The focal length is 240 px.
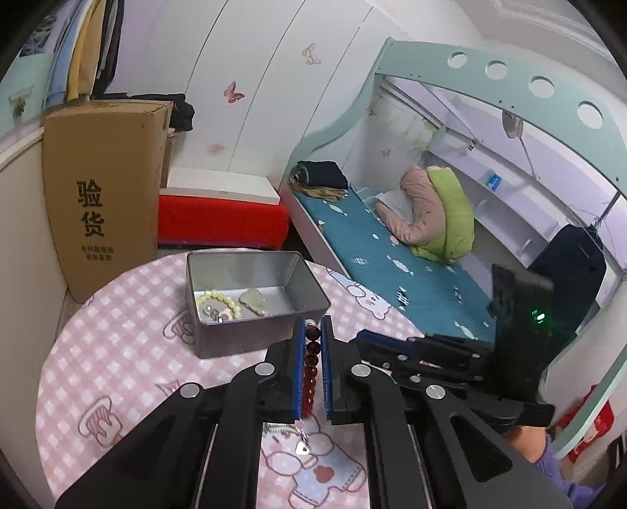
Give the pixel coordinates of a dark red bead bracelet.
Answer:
(310,364)

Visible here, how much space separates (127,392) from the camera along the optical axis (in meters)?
0.153

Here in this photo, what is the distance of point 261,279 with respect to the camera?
12.74 inches

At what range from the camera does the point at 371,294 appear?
16.90 inches

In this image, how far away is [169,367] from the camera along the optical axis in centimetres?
19.8

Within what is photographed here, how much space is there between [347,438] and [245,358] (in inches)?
5.70

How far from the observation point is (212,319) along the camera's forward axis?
0.264 meters

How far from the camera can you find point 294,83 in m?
1.162

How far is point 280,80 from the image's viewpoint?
1119 millimetres

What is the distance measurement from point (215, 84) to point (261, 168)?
657 millimetres

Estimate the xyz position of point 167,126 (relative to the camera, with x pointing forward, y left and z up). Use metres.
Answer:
(0.718, 0.583, 0.539)

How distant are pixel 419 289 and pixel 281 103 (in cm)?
132.1

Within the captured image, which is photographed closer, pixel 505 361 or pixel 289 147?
pixel 505 361

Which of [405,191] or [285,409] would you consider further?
[405,191]

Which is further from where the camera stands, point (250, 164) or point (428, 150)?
point (428, 150)

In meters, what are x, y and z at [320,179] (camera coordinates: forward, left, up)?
(1.422, -0.034, 0.507)

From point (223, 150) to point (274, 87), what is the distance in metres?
0.500

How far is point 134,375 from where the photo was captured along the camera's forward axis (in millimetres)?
171
